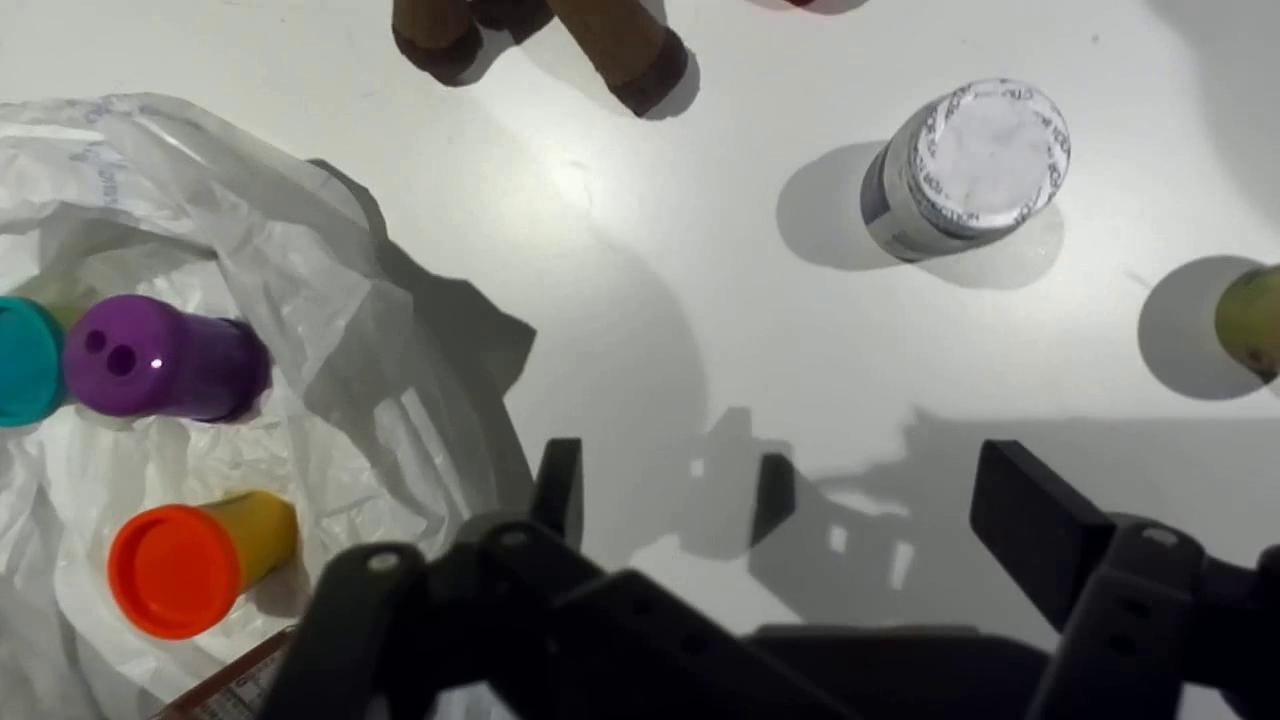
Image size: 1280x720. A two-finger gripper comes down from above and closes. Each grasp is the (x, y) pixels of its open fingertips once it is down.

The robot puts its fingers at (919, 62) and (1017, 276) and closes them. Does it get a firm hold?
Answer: Yes

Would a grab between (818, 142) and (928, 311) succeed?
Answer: No

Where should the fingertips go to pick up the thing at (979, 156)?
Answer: [[900, 88], [1010, 262]]

